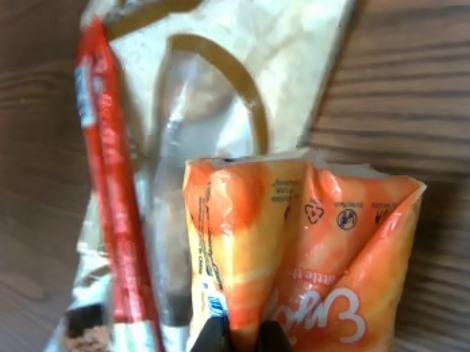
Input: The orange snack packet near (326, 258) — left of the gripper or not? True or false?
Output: False
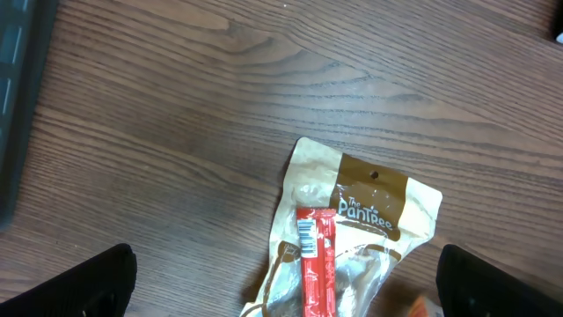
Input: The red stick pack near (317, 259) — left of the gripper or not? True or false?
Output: False
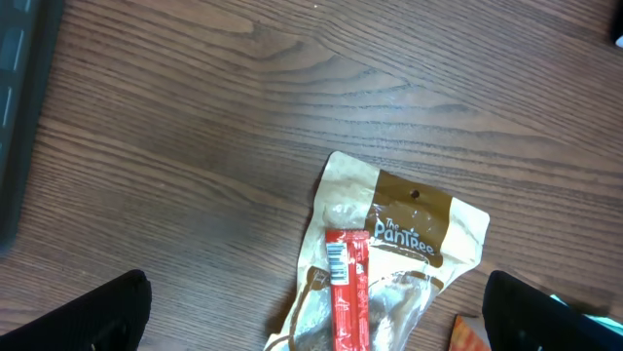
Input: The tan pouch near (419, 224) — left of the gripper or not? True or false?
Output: False
